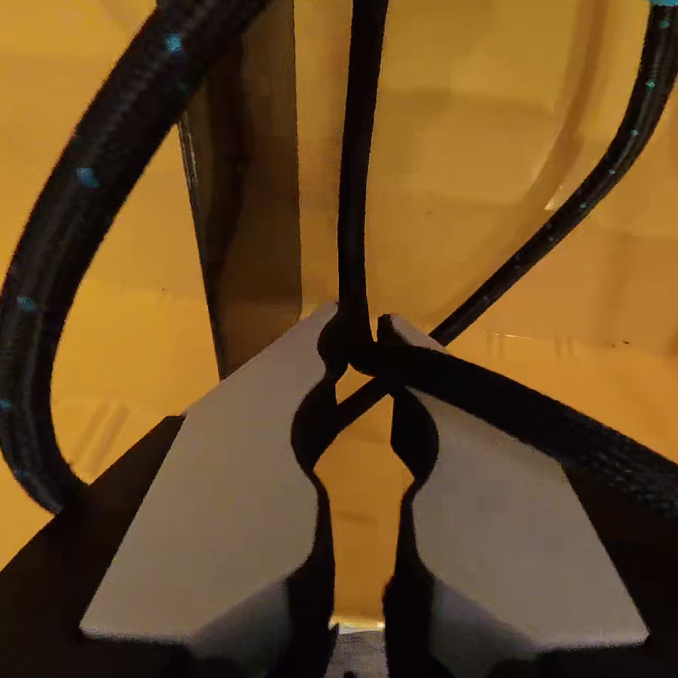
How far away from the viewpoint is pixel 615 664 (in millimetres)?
58

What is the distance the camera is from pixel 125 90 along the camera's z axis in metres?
0.05

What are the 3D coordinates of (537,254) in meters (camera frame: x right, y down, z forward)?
(0.055, -0.022, 0.155)

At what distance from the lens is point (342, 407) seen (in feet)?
0.48

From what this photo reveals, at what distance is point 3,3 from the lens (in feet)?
0.52

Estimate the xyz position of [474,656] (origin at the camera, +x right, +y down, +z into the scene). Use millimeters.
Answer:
(17, 38, 66)

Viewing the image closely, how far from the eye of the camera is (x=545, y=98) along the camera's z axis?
14.7 cm

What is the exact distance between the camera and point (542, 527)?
0.07 m

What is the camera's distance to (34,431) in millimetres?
67

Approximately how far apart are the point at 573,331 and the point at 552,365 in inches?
0.62

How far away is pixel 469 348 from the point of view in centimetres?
19.2

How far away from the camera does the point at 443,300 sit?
19.2 centimetres

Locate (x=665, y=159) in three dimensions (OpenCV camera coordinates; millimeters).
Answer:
(87, -47, 151)
